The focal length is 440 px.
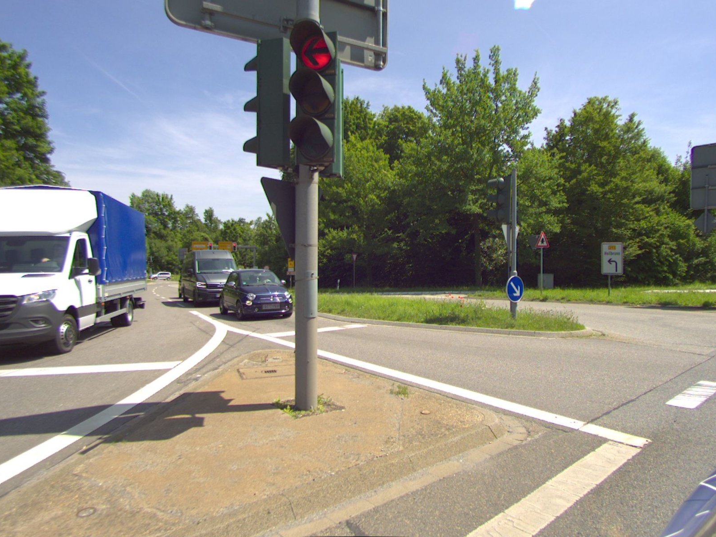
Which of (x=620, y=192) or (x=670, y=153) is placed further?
(x=670, y=153)

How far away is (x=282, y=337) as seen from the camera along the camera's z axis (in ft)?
30.0

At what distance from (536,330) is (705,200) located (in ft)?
39.3

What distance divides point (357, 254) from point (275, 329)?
29.0 metres

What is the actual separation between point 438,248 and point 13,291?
34983 mm

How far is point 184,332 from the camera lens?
1046 cm

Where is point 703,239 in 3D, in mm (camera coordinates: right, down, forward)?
(26629, -2150, 34293)

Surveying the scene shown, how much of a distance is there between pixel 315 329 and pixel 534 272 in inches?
1240

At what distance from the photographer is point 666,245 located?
3303cm

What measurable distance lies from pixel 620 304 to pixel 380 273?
27325mm

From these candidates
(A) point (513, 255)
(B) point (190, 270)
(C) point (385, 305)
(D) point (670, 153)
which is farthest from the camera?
(D) point (670, 153)

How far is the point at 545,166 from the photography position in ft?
90.0

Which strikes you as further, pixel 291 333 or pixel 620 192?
pixel 620 192

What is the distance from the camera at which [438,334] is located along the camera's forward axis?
374 inches

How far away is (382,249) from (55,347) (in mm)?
28196

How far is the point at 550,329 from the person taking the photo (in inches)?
368

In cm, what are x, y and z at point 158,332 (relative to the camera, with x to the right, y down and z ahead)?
(-468, 144, 1040)

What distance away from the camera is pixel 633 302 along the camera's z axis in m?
16.8

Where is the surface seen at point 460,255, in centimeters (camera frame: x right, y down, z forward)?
(934, -112, 4054)

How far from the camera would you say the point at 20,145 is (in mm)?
37020

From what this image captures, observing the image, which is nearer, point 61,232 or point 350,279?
point 61,232

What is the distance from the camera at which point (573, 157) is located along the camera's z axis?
32571 millimetres

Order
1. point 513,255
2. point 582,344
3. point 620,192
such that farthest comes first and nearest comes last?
1. point 513,255
2. point 620,192
3. point 582,344
